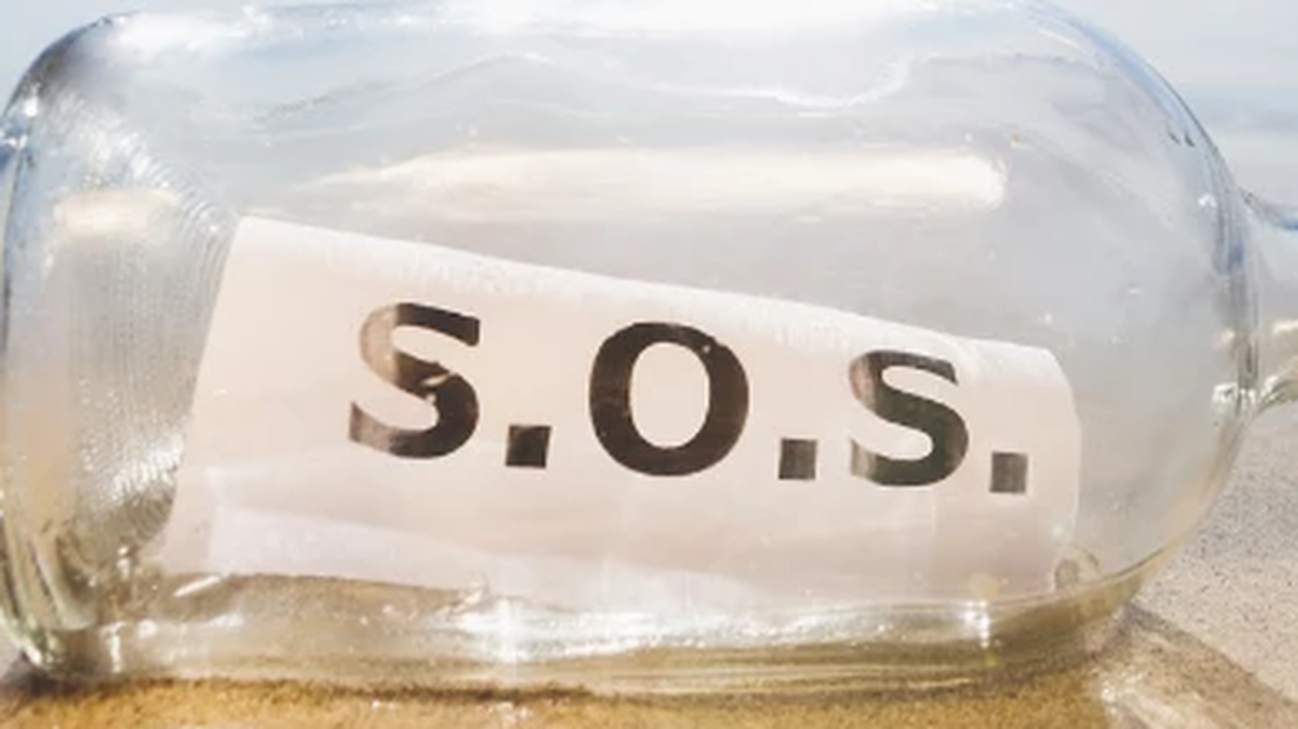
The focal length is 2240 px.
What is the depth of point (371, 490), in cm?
27.3
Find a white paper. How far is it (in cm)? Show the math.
Position in the image: (580, 490)
Endpoints: (194, 404), (1073, 490)
Apparent size = √((1073 - 194)² + (490 - 404)²) = 883 px
Real size ≈ 10.9 cm
Distance = focal length · real size / apparent size = 2240 · 10.9 / 883 = 27.7 cm
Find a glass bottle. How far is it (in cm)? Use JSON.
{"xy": [697, 337], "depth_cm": 28.3}
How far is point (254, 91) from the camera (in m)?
0.31
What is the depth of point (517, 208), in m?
0.32
